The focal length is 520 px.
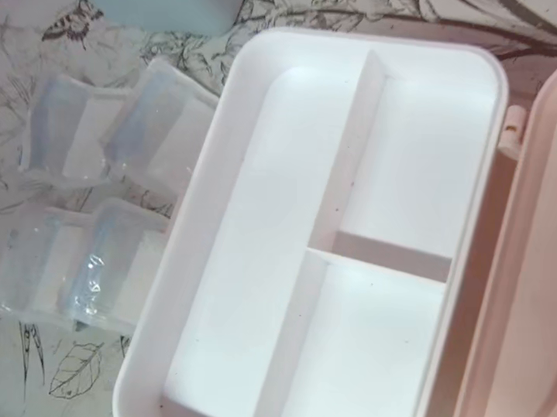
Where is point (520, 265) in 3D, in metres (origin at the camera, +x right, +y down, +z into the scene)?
(0.103, 0.022, 0.206)

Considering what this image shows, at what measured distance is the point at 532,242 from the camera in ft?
0.67

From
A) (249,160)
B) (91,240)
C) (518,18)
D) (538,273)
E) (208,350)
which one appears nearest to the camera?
(538,273)

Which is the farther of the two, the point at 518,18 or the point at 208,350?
the point at 518,18

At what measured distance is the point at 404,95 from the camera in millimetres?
281

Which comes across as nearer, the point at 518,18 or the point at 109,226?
the point at 518,18

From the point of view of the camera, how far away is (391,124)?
28.0cm

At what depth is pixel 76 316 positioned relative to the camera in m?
0.48

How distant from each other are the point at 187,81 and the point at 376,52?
0.27m

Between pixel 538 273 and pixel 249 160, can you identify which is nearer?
pixel 538 273

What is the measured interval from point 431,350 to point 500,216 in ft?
0.21

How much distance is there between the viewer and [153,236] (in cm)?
48.6

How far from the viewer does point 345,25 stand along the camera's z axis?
46.1 cm

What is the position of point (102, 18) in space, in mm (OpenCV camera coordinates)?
(-163, -175, 619)

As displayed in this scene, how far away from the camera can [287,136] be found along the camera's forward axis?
0.31m

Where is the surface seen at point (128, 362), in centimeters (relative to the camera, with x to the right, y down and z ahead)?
(-7.1, 7.4, 28.9)

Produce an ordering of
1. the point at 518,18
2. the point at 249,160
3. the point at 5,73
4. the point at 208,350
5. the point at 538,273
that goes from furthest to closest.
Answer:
the point at 5,73 → the point at 518,18 → the point at 249,160 → the point at 208,350 → the point at 538,273

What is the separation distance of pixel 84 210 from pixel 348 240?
339 millimetres

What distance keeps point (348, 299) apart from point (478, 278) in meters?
0.07

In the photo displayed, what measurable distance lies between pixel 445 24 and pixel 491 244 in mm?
248

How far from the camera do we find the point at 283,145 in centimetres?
31.3

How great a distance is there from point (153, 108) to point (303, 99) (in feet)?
0.78

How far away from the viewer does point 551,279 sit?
0.19 m
